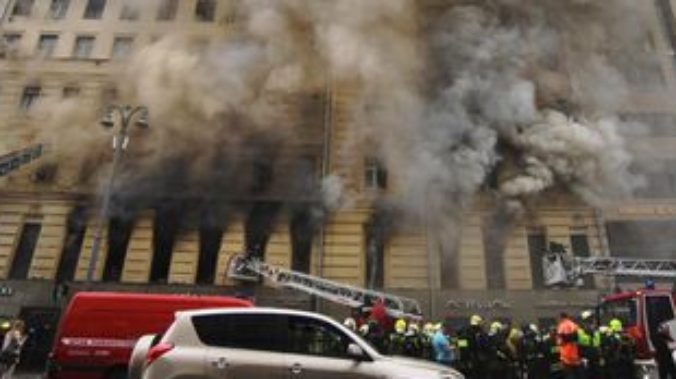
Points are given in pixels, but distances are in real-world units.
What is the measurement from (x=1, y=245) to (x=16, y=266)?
1252 millimetres

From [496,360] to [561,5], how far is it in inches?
635

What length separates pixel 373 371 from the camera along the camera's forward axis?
6.21 metres

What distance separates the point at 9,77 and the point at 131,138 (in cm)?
1000

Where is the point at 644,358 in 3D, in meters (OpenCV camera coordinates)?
(8.24, 4.39, 13.70)

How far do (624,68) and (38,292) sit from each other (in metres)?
32.6

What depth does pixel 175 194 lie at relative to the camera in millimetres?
24284

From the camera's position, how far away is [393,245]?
79.0 feet

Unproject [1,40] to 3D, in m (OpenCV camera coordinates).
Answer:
(-19.67, -9.01, 29.86)

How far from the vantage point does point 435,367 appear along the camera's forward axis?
650 cm

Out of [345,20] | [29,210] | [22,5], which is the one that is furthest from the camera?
[22,5]

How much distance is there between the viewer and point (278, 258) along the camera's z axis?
24298 millimetres

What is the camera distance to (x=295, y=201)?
24.7 m

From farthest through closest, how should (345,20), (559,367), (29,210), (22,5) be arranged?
(22,5), (29,210), (345,20), (559,367)

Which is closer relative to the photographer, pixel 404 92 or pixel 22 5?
pixel 404 92

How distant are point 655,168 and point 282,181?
2011 centimetres

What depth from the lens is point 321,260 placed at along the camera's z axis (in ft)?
79.3

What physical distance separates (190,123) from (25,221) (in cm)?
946

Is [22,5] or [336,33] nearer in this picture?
[336,33]

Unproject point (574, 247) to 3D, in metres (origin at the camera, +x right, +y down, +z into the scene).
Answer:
(11.61, 2.64, 24.41)

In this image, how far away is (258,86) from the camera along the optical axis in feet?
79.6

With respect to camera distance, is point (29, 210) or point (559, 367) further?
point (29, 210)

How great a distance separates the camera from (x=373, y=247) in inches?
955
